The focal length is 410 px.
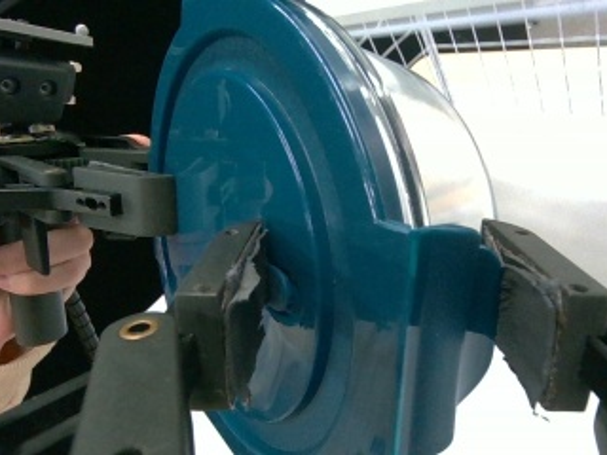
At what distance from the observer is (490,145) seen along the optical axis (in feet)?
1.228

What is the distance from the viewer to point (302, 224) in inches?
3.34

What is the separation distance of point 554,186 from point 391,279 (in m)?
0.304

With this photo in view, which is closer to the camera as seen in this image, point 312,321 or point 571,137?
point 312,321

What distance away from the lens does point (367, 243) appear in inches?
2.79

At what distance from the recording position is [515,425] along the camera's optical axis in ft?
0.761

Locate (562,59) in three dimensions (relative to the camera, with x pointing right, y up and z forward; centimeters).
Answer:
(26.2, 17.0, 39.5)

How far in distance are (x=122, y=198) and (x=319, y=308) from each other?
110 millimetres

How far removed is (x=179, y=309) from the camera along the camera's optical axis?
0.210 ft

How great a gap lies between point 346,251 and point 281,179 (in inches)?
1.00

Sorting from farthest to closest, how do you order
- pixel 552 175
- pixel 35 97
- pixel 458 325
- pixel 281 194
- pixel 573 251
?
1. pixel 552 175
2. pixel 573 251
3. pixel 35 97
4. pixel 281 194
5. pixel 458 325

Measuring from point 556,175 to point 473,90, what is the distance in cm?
17.4

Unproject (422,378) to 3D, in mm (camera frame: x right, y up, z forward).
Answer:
(20, -25, 67)

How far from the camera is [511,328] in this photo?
7.4 centimetres

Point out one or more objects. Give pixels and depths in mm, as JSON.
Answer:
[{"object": "blue lid", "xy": [249, 143], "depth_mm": 105}]

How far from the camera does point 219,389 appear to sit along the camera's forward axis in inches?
2.54

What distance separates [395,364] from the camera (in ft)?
0.224
